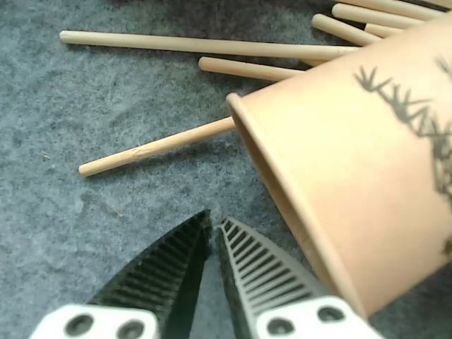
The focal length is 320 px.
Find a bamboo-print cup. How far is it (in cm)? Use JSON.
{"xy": [347, 138], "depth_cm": 6.5}
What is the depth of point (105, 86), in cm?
14.8
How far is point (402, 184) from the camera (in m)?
0.063
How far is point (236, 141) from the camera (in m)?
0.139
